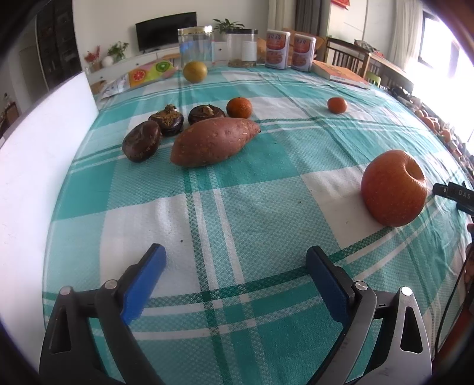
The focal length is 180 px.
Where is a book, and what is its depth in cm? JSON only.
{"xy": [341, 74], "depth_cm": 39.5}
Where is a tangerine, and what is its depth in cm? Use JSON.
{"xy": [239, 107], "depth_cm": 20.0}
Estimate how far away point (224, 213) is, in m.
0.133
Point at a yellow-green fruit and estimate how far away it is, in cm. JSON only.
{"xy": [195, 71], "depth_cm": 28.7}
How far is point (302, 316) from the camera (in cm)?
8.8
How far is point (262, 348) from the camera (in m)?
0.077
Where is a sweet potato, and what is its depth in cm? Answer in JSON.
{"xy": [213, 141], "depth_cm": 13.9}
